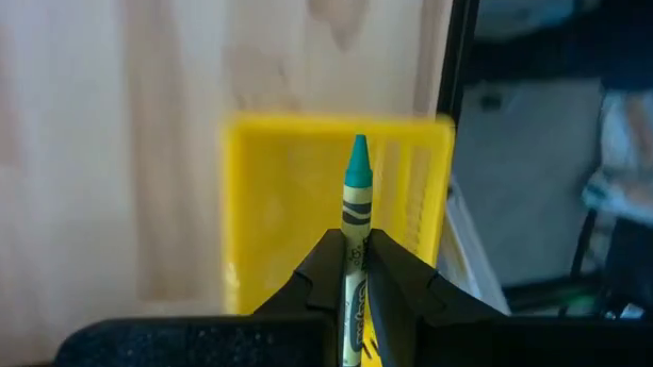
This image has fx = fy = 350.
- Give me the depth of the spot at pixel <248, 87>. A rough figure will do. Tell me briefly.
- It's about 19 centimeters away.
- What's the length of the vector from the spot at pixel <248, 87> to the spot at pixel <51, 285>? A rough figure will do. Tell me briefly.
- It's about 15 centimeters.
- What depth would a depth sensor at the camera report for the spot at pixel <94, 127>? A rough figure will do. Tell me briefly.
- Approximately 17 centimeters.
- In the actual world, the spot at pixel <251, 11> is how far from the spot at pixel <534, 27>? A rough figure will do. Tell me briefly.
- It comes to 20 centimeters.
